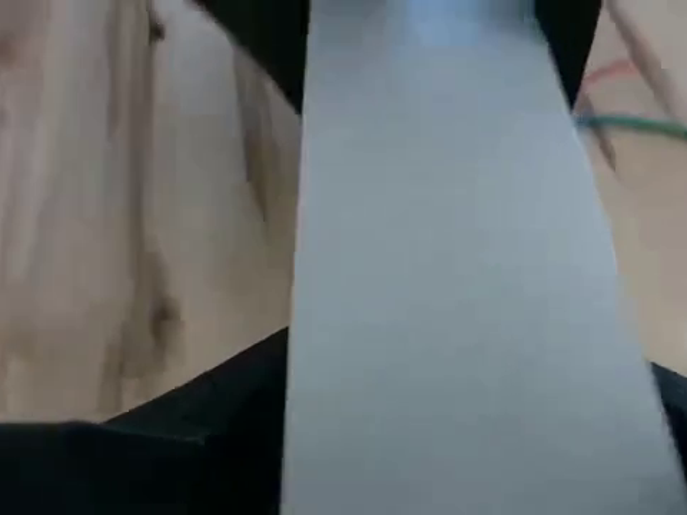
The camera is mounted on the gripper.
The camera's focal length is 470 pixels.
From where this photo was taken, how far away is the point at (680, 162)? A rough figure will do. 16 cm
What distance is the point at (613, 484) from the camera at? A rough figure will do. 5 cm
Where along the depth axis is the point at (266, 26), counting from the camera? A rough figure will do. 11 cm
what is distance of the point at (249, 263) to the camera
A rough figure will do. 14 cm
